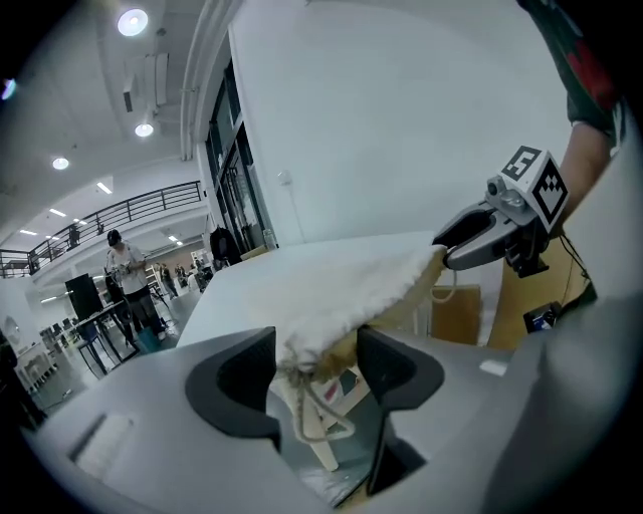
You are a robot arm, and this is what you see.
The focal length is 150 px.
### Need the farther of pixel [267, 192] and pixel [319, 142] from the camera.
Pixel [267, 192]

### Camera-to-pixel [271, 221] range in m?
1.347 meters

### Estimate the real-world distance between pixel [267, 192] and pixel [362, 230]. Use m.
0.933 meters

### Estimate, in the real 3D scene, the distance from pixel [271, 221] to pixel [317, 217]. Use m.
0.590 meters

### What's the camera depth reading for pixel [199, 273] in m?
4.097 meters

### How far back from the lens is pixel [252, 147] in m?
1.193 meters

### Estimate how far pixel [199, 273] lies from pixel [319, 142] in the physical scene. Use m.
5.214 meters

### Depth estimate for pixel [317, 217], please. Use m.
0.942 meters

